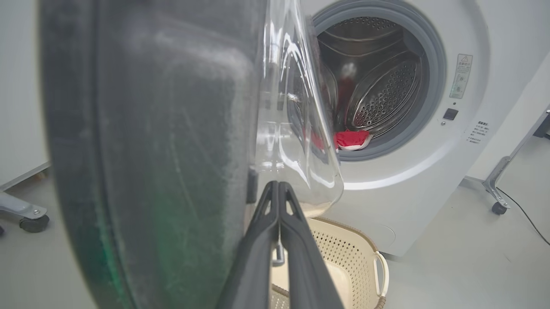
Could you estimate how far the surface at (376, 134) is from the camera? ~47.7 cm
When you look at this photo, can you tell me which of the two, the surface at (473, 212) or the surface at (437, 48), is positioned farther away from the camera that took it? the surface at (473, 212)
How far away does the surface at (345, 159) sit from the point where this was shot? ~47.2 cm
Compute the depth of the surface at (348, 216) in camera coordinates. ~53.1 cm
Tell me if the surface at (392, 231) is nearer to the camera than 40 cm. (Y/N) N
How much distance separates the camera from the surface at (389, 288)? ~52.2 cm
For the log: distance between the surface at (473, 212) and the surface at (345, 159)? ~78.1 cm
